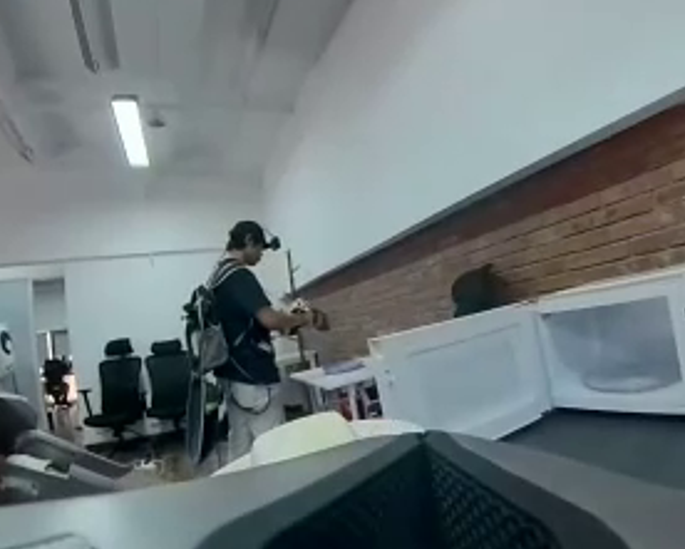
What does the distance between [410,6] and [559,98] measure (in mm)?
1109

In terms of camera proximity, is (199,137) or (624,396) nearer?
(624,396)

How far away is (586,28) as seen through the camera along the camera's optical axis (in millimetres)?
804

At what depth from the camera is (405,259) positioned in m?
2.167

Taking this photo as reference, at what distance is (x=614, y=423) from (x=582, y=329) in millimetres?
297

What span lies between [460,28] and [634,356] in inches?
54.65

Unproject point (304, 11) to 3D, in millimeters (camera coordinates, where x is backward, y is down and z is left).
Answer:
(-2379, -1859, 352)

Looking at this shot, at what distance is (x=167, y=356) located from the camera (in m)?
4.292

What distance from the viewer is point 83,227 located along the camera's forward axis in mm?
4459

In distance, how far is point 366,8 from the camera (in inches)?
81.10

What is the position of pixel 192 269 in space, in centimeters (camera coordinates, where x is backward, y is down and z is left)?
(-478.7, -5.1, 190.5)

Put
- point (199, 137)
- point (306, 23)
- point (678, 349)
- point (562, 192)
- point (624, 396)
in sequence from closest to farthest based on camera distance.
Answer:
point (678, 349) < point (624, 396) < point (562, 192) < point (306, 23) < point (199, 137)

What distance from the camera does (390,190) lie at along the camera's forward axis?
1985 millimetres

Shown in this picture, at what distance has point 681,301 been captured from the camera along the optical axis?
434mm

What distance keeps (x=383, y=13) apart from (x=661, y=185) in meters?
1.785

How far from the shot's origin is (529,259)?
4.263 ft

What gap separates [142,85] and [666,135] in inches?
149.60

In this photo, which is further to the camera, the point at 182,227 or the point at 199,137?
the point at 182,227

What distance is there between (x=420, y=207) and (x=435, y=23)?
34.10 inches

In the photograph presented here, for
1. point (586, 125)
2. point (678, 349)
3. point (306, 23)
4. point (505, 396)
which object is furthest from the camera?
point (306, 23)

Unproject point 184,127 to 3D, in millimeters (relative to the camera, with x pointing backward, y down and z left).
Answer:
(-3873, -1527, 1735)

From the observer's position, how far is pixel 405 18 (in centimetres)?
167.4

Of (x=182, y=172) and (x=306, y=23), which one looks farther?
(x=182, y=172)
